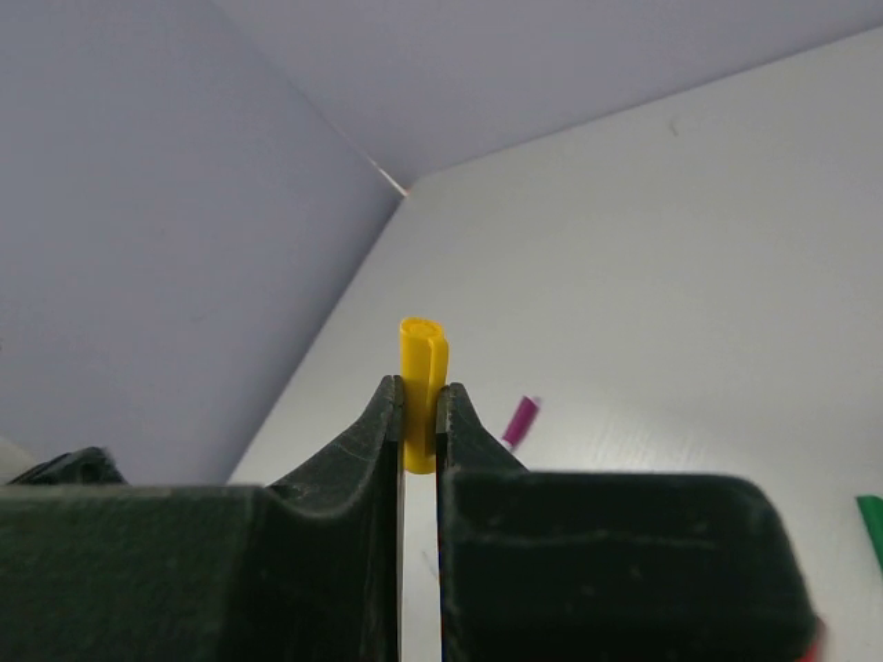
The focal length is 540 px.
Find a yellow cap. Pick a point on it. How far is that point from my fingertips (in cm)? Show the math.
Where the fingertips would meet: at (440, 388), depth ≈ 14.9 cm
Yellow cap: at (424, 345), depth ≈ 13.7 cm
Ahead = object depth − fingertip depth = 13.7 − 14.9 = -1.2 cm
Right of the fingertips ≈ -0.4 cm
Down from the fingertips ≈ -1.2 cm
Straight-line distance = √(ahead² + right² + down²) = √((-1.2)² + (-0.4)² + (-1.2)²) = 1.7 cm
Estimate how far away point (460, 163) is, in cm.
85.0
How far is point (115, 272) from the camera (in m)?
0.689
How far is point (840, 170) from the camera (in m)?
0.394
